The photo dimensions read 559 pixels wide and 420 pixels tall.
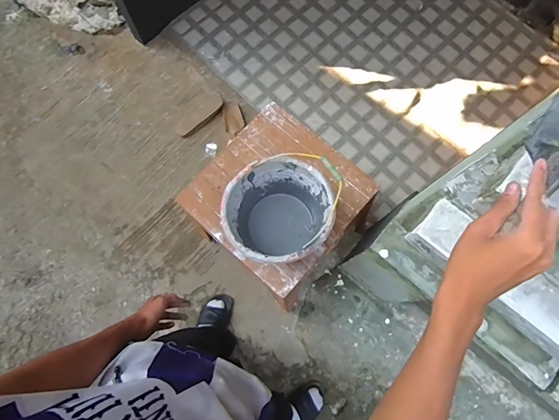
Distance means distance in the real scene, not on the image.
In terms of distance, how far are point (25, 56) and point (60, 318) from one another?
1.204 m

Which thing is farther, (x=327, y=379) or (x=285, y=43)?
(x=285, y=43)

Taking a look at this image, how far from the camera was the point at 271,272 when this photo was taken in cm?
112.2

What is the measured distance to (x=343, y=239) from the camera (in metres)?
1.592

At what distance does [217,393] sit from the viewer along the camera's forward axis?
535 millimetres

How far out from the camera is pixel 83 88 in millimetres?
1728

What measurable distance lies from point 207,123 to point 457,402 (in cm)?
150.7

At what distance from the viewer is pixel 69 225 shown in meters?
1.599

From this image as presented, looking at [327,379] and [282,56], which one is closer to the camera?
[327,379]

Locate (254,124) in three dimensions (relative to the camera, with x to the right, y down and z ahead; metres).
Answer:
(-0.079, -0.276, 1.243)

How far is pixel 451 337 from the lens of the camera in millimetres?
381

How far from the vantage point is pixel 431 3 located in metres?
1.916

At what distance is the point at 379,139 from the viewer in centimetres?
171.2

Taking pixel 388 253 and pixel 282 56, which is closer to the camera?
pixel 388 253

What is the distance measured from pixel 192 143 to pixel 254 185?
2.404ft

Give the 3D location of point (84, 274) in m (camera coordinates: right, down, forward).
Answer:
(-0.790, 0.262, 1.561)

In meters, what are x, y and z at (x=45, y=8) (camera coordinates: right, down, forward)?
(-1.160, -0.996, 1.912)

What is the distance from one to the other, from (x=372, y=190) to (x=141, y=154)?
104.8 cm

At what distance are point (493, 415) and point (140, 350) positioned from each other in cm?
138.3

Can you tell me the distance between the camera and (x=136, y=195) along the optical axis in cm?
165.3

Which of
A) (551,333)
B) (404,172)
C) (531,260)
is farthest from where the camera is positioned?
(404,172)

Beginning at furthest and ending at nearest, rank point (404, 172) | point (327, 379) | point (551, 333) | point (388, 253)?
1. point (404, 172)
2. point (327, 379)
3. point (388, 253)
4. point (551, 333)

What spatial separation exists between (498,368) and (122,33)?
2170 mm
